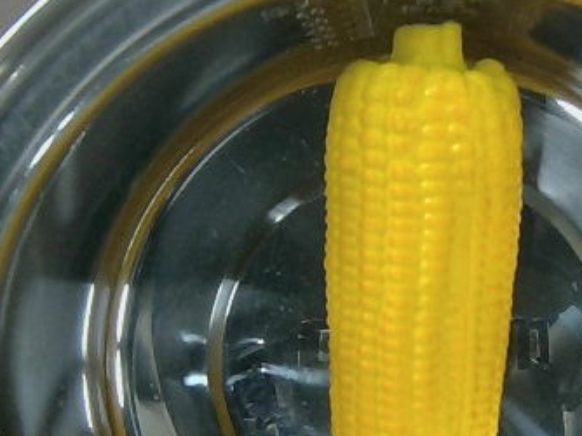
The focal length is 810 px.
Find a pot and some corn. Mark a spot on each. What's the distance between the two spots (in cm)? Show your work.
Pot: at (96, 358), depth ≈ 26.4 cm
Corn: at (422, 161), depth ≈ 20.8 cm
Gap across the image ≈ 12.0 cm
Depth gap = 26.4 - 20.8 = 5.6 cm
Straight-line distance = √(gap across the image² + depth gap²) = √(12.0² + 5.6²) = 13.2 cm
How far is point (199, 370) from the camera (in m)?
0.284
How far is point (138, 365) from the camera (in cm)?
27.4
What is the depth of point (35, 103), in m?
0.185
